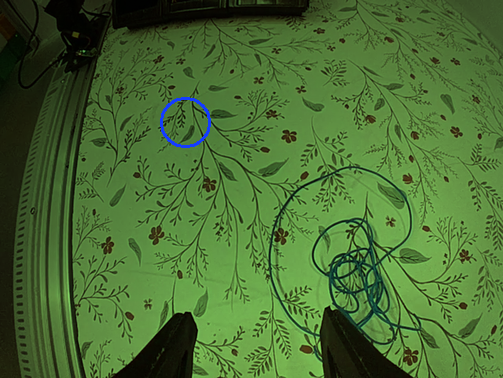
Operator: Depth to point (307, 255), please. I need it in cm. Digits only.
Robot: 22.3
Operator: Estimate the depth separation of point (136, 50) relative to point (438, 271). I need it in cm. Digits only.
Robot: 20.2
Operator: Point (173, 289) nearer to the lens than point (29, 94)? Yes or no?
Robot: Yes
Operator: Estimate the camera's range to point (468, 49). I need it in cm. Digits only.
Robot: 29.3
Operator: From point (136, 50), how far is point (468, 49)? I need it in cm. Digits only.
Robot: 55.9
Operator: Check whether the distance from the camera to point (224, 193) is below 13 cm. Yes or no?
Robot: No
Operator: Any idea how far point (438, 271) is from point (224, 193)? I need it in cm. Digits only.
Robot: 21.9
